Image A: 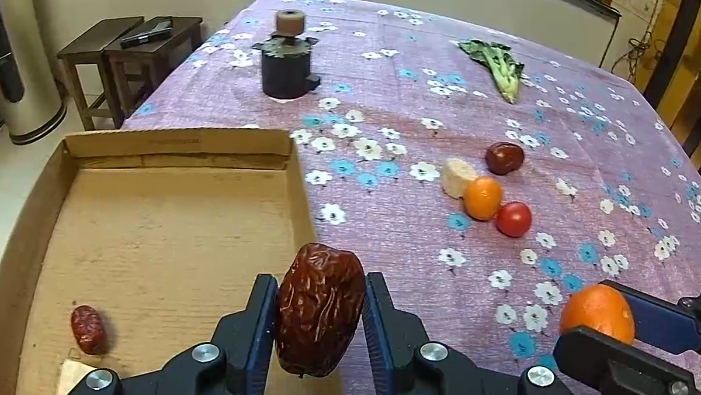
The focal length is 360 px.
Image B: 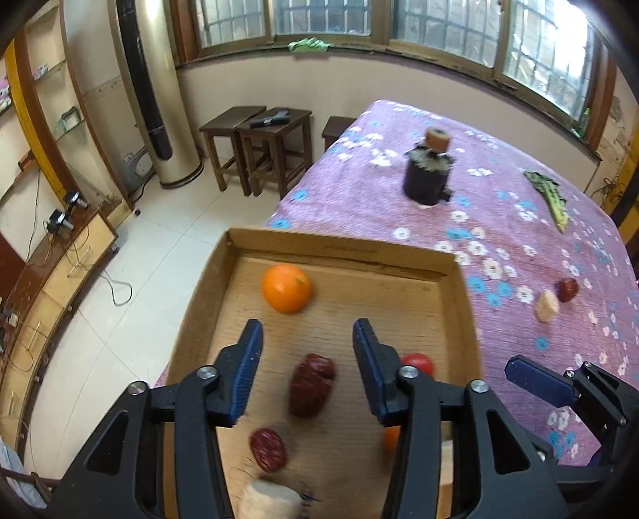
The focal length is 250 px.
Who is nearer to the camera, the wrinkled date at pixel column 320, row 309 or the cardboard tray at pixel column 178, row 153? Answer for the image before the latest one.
wrinkled date

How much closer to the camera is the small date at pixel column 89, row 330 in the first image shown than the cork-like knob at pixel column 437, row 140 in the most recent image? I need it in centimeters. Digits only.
6.7

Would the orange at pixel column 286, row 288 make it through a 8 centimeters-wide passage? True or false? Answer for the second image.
True.

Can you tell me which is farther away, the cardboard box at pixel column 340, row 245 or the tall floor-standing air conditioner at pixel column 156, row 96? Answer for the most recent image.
tall floor-standing air conditioner

